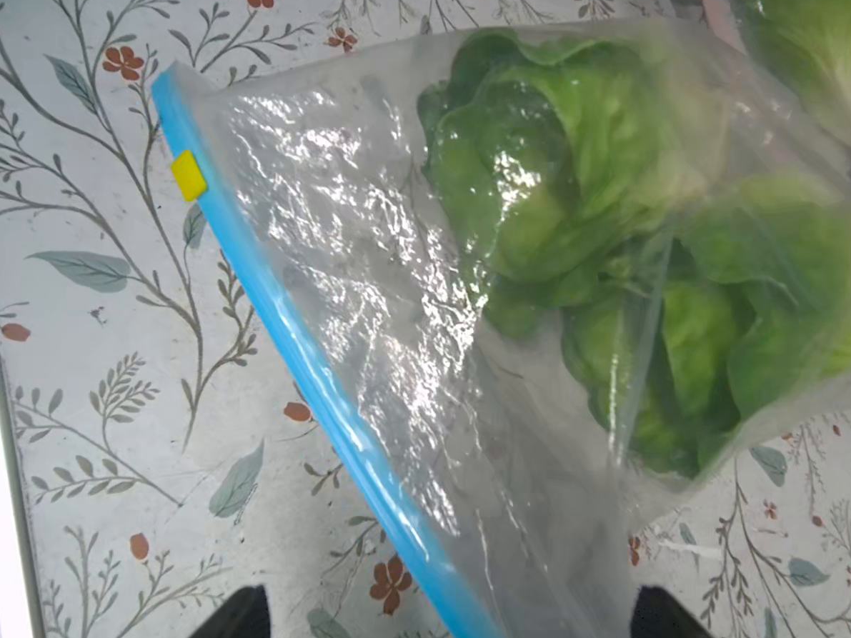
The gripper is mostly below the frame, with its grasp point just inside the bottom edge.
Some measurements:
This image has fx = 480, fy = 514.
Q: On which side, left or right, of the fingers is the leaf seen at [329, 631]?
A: Left
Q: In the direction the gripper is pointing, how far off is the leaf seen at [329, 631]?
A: ~59 millimetres
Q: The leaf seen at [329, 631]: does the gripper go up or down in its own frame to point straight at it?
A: Down
